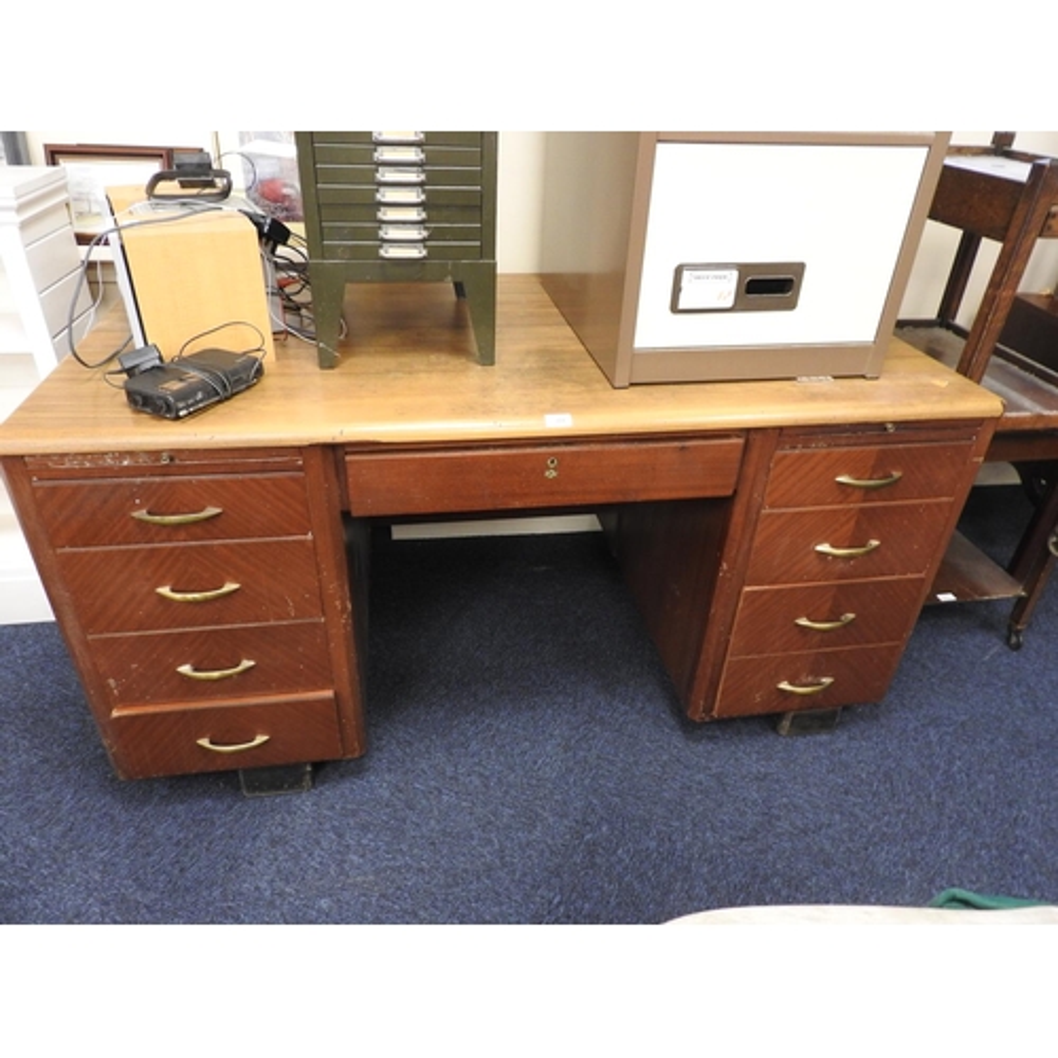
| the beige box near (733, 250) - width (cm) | 38.6 |
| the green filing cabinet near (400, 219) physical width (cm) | 31.7 |
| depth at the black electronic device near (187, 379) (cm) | 151.9 |
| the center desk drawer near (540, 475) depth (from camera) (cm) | 160.4 |
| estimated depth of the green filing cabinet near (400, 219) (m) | 1.584 |
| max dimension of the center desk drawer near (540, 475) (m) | 0.615 |
